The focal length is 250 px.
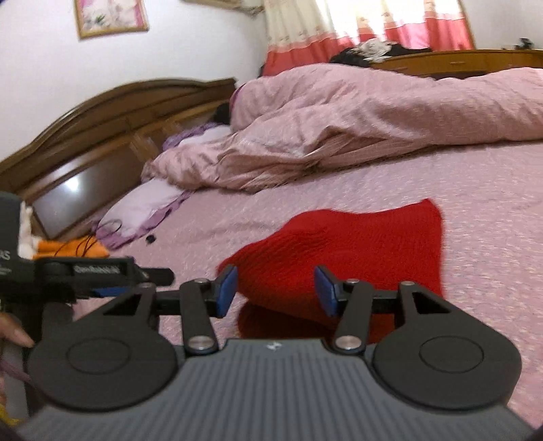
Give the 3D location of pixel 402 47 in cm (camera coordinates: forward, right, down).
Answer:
(182.0, 121.6, -155.3)

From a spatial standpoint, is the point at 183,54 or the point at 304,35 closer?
the point at 183,54

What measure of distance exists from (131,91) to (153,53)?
1.370ft

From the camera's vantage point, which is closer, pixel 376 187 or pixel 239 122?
pixel 376 187

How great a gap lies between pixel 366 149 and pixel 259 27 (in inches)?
105.75

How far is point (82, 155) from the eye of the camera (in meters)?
0.97

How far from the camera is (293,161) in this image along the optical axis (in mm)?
677

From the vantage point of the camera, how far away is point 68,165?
0.90m

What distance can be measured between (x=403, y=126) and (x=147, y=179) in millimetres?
1121

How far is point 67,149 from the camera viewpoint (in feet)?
2.98

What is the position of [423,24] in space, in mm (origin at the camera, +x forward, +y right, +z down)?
(1576, 1392, -1736)

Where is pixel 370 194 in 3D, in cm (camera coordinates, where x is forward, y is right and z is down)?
(49.2, 19.5, -3.1)

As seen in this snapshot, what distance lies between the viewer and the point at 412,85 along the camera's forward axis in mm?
899

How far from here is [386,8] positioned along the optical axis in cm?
172.5

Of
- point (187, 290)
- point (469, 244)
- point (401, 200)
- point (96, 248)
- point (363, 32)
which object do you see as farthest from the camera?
point (363, 32)

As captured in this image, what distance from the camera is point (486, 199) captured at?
1.075ft

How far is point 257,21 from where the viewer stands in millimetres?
2356

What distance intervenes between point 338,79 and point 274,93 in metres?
0.32

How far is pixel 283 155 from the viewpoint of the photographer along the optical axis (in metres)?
0.68

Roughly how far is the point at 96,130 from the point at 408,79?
1590mm

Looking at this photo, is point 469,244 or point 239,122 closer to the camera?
point 469,244

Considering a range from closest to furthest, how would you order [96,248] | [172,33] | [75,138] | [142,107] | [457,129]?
[457,129] < [96,248] < [75,138] < [142,107] < [172,33]

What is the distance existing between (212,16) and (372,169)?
2301 millimetres
